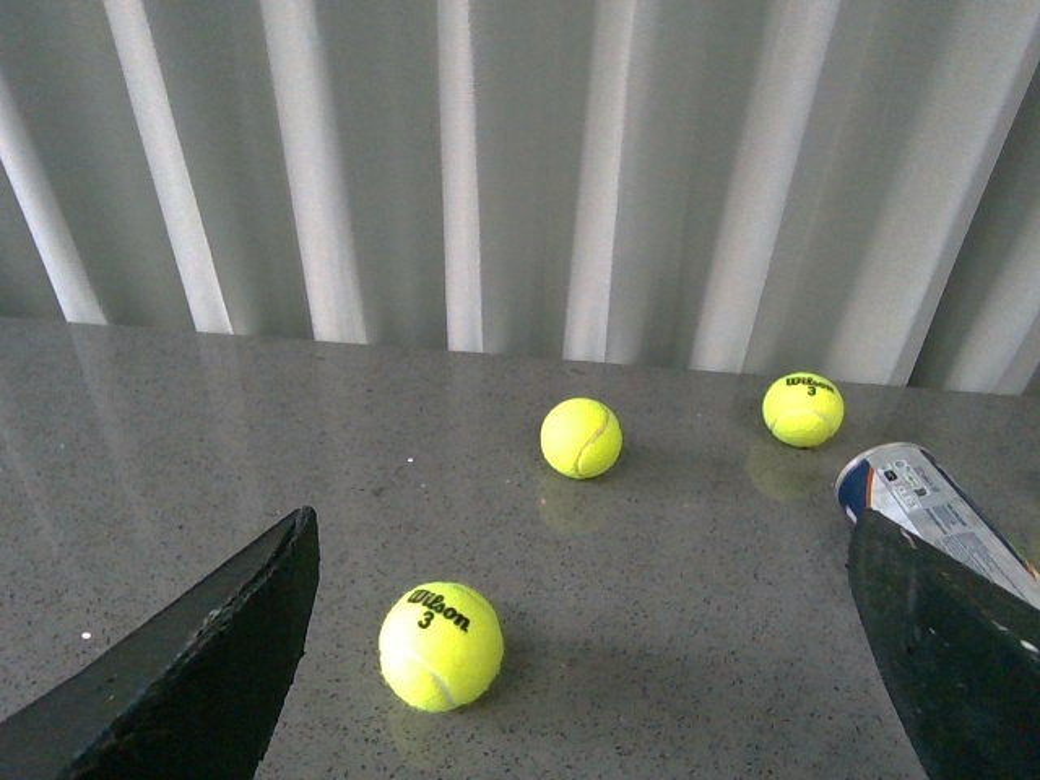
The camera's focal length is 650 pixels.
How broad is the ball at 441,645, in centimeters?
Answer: 6.7 centimeters
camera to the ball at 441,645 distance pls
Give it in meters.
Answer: 0.330 meters
